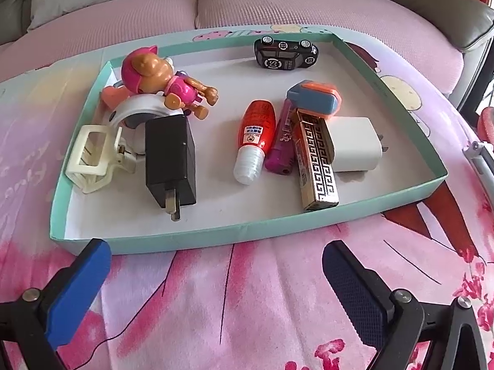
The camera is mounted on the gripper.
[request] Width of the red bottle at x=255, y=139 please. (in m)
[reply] 0.025 metres
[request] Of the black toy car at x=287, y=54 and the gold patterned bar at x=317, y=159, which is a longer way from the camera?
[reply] The black toy car
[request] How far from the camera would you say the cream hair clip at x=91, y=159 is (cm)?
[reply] 18.5 centimetres
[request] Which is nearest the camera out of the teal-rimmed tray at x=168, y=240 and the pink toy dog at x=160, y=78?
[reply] The teal-rimmed tray
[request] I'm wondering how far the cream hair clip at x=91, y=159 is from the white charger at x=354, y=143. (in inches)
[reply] 7.8 inches
